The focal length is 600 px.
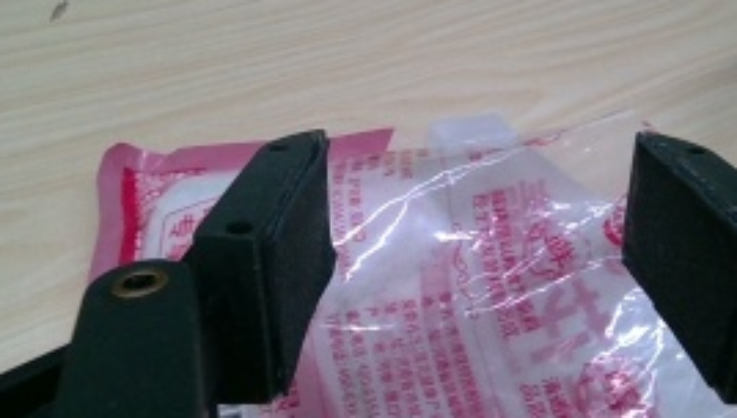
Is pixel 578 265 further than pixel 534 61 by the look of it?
No

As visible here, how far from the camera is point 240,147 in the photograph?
0.217m

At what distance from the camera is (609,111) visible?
9.98 inches

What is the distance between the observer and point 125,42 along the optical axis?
28.8 cm

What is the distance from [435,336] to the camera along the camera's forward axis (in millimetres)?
164

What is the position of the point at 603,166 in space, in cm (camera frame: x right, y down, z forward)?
(7.4, -1.3, 18.1)

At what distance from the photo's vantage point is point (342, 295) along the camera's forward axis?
166 millimetres

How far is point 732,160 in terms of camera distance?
234 millimetres

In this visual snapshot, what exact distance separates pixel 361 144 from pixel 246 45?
0.112 meters

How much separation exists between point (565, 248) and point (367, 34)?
0.164m

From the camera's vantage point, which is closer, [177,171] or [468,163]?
[468,163]

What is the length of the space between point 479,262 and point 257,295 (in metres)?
0.103

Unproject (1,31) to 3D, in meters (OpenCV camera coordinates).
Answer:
(-0.170, -0.083, 0.295)

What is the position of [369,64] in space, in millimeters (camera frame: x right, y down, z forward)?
(1, -67, 275)

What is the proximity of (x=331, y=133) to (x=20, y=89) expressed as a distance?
13.6 centimetres

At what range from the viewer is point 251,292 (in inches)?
3.04

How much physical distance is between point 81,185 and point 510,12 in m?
0.210

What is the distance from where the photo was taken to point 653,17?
292mm

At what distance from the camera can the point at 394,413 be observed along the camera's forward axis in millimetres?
154

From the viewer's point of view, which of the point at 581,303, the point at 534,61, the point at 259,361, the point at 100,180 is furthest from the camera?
the point at 534,61

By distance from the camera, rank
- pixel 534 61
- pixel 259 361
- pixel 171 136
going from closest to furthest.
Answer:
pixel 259 361 < pixel 171 136 < pixel 534 61

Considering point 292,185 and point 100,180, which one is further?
point 100,180

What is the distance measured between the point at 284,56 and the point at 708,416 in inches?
8.73
